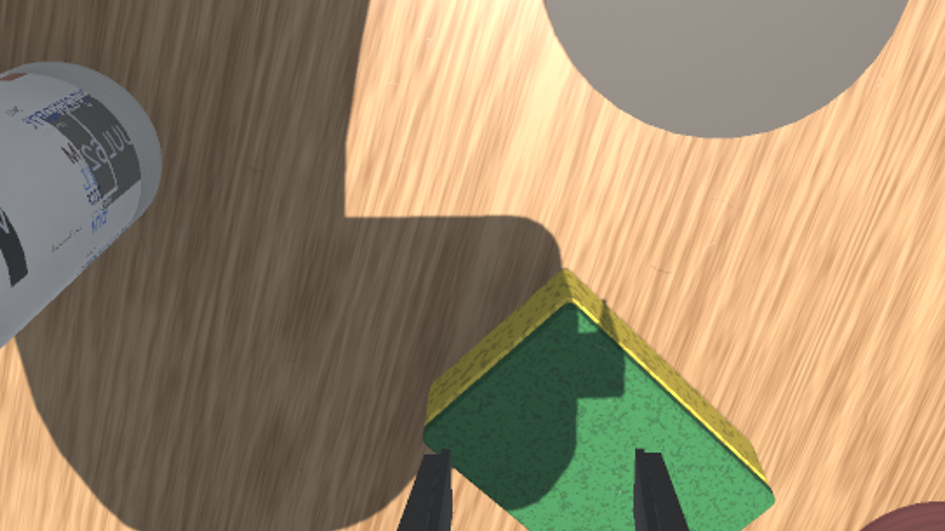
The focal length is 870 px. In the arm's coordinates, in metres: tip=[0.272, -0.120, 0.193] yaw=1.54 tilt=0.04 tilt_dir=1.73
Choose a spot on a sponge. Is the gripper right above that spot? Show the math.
Sponge: pixel (582, 425)
Going straight down, the gripper lands at: (526, 201)
Gap right in the picture ~ 0.015 m
Gap up in the picture ~ -0.059 m
Picture right, in the arm's axes = (cos(yaw), sin(yaw)) = (cos(1.54), sin(1.54)) = (0.031, 1.000)
Picture up, in the arm's axes = (-sin(yaw), cos(yaw)) = (-1.000, 0.031)
Move = gap right * picture right + gap up * picture up = 0.015 * (0.031, 1.000) + (-0.059) * (-1.000, 0.031) = (0.059, 0.013) m
Target = tip + move = (0.272, -0.120) + (0.059, 0.013) = (0.331, -0.107) m
Length of the move = sqrt(0.059**2 + 0.013**2) = 0.060 m
Lined up (within 0.02 m)? 0.060 >= 0.02, so no
